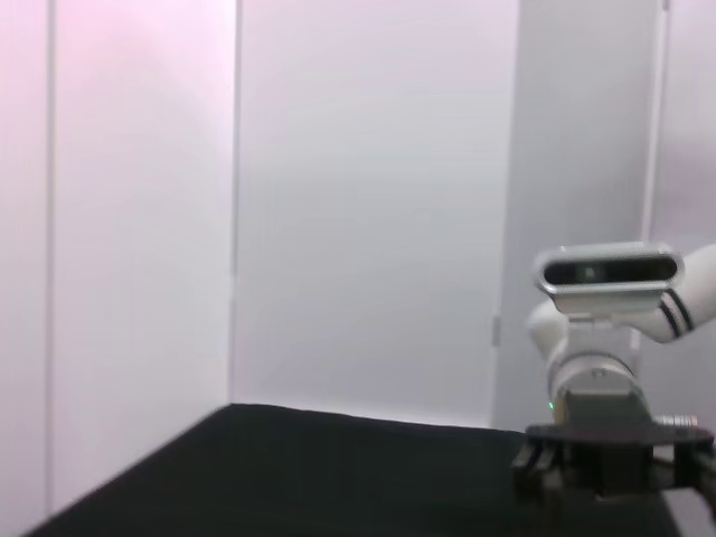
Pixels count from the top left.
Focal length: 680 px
closer to viewer pixel x=415, y=233 vs the tablecloth at x=337, y=471: The tablecloth at x=337, y=471.
camera depth of pixel x=437, y=147: 35.9in.
camera range gap pixel x=702, y=220 over pixel x=121, y=508: 7.8in.
estimated 3D distance, the tablecloth at x=337, y=471 to pixel x=437, y=147: 17.2in.
pixel x=699, y=392 or pixel x=26, y=271 in front: Pixel x=26, y=271.
measured depth of pixel x=167, y=460: 31.8in.
